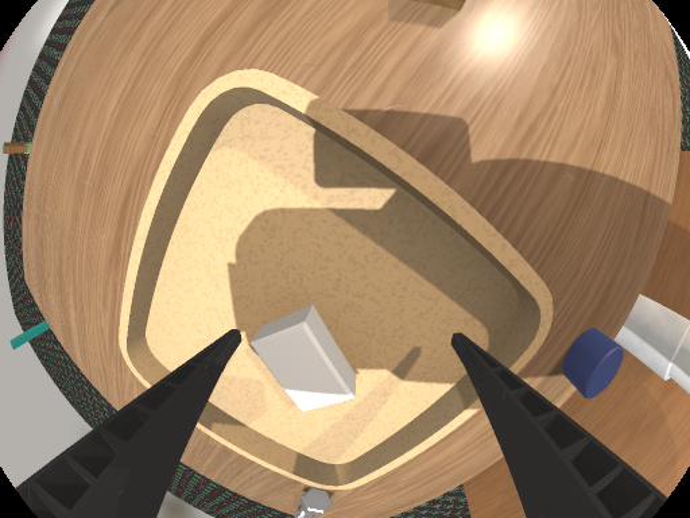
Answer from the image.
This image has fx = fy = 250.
Input: Where do I need to move, side to side and up and down, to be pointing at the tray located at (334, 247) (centimeters)?
Output: left 0, up 3
Input: In end-effector terms, how much left/right and up/down until the tool tip points at the cylinder (centimeters)?
Output: right 15, down 3
Input: the depth at the block located at (305, 359) (centimeters)? Number only.
Output: 9
Input: Before approaching the bolt, how far must I move horizontally and vertically to be lined up (centimeters)?
Output: left 3, down 19
Input: how do i move the hand so it points straight at the point at (410, 238), left/right and up/down
[centimeters]
Output: right 3, up 4
Input: how much the gripper must go left-right, up-down and front-back for touching the point at (255, 495) (centimeters)?
Output: left 10, down 25, forward 2
Input: which way to nudge the arm for the block located at (305, 359), left or right
Output: left
Input: how far do I still have to push forward to be even with the tray
[centimeters] Number only.
Output: 2
